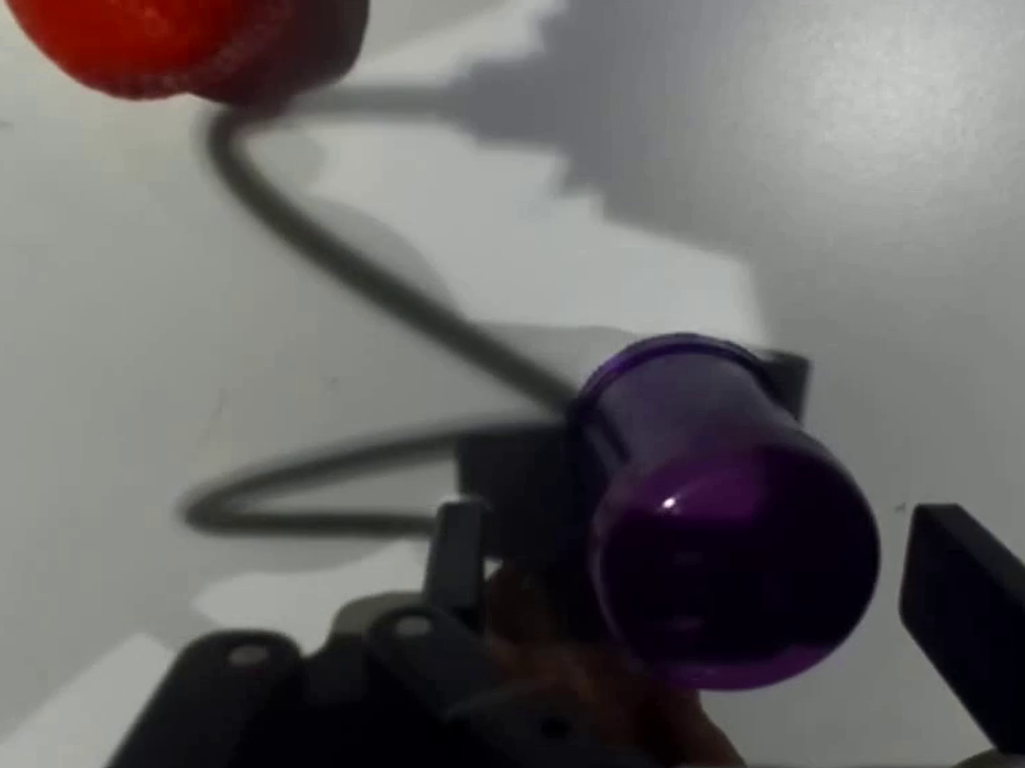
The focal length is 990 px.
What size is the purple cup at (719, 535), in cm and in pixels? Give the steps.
True size ≈ 7.1 cm
Opposite edges: (615, 355), (799, 674)
Apparent size = √((799 - 615)² + (674 - 355)²) = 368 px
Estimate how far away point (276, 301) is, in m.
0.20
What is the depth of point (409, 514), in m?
0.21
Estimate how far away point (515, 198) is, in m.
0.19
